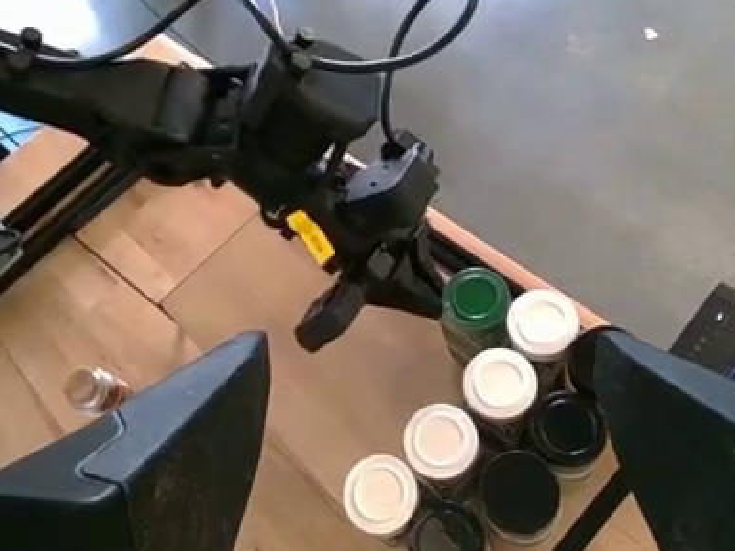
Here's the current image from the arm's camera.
<question>Report the depth value at the white-lidded jar located at (542,316). Use centimetres. Digits only.</question>
<answer>40</answer>
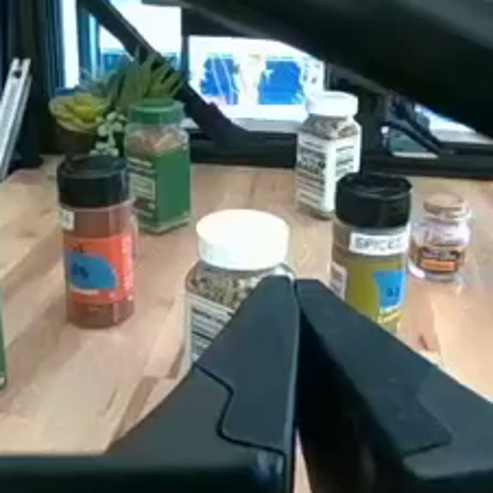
<question>Report the depth value at the black lid located at (371,195). Use centimetres. Digits only.</question>
<answer>40</answer>
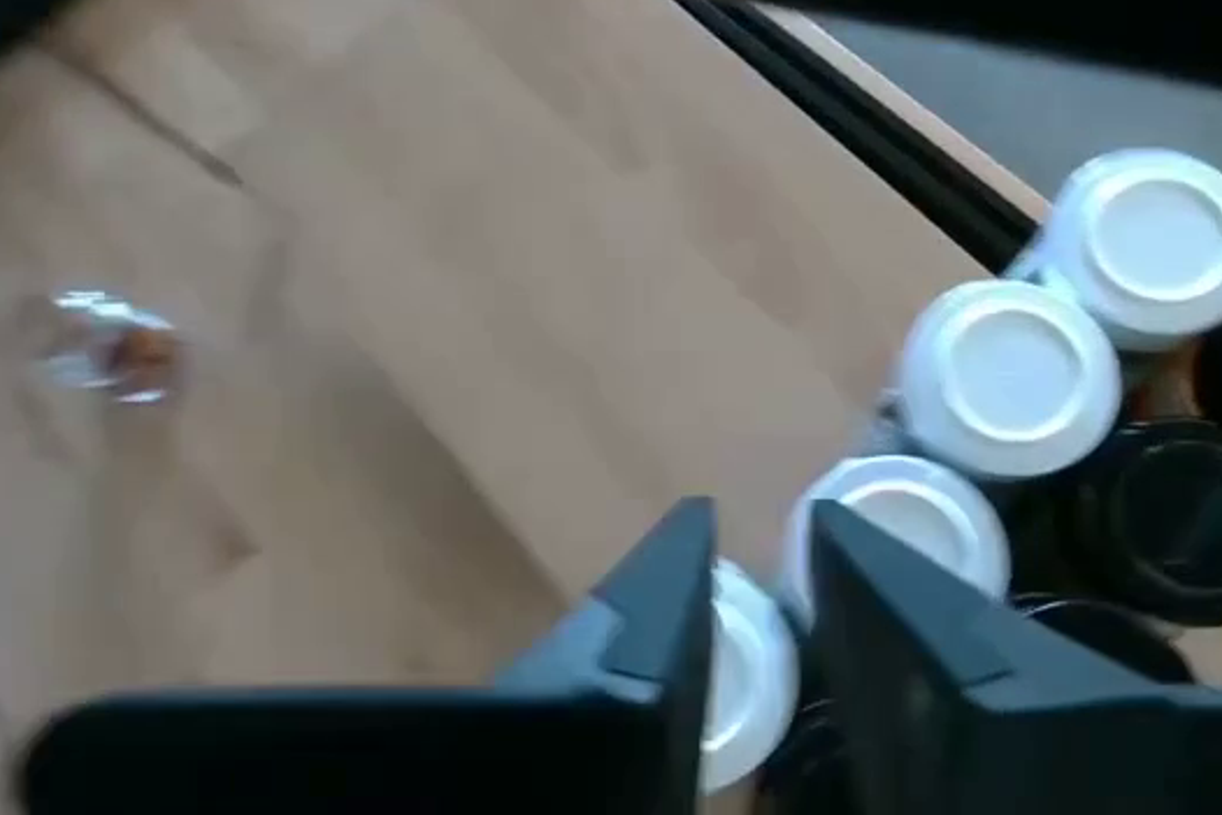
<question>Report the depth value at the white-lidded jar located at (1148,247). Use centimetres. Digits only.</question>
<answer>17</answer>
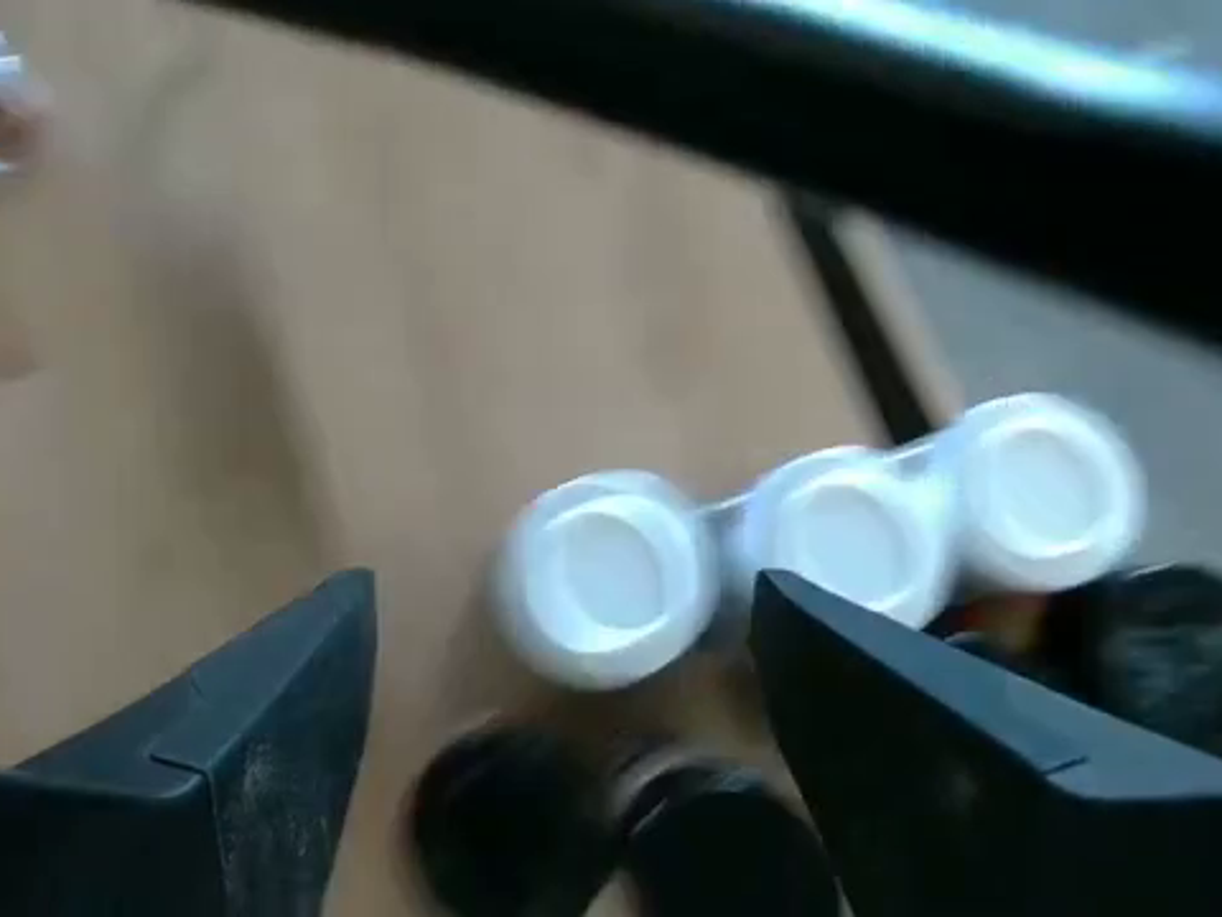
<question>Report the depth value at the white lid located at (609,576). Use centimetres. Digits only.</question>
<answer>18</answer>
